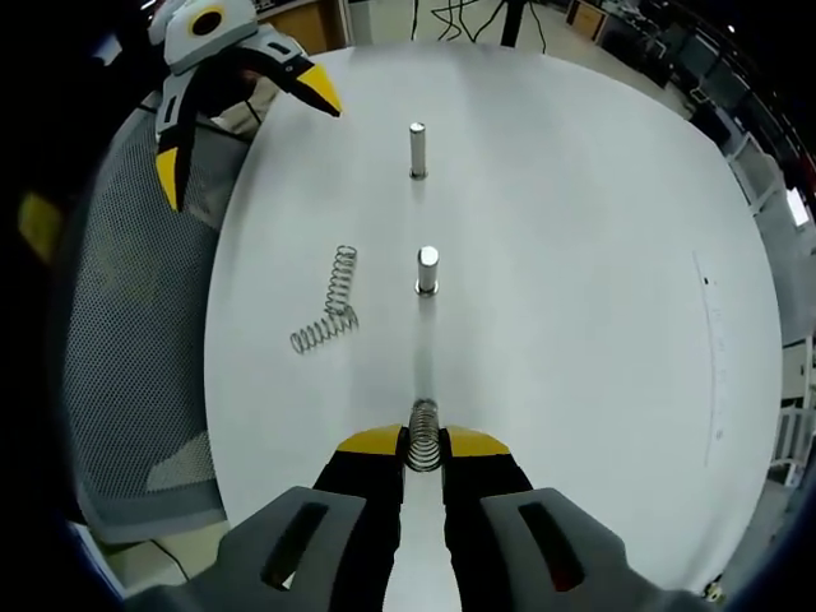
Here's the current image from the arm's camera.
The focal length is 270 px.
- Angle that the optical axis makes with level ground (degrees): 76
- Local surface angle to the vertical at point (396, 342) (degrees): 90
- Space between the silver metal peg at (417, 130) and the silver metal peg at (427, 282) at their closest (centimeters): 9.8
